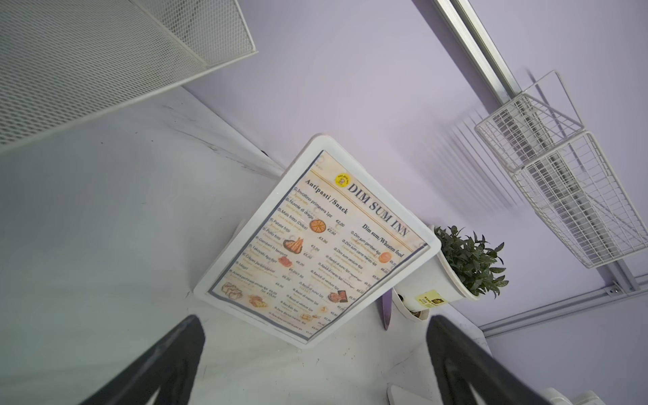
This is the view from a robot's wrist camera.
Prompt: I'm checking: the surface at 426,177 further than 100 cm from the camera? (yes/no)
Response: no

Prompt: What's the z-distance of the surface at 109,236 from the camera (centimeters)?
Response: 23.0 cm

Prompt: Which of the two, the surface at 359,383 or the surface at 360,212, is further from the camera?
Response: the surface at 359,383

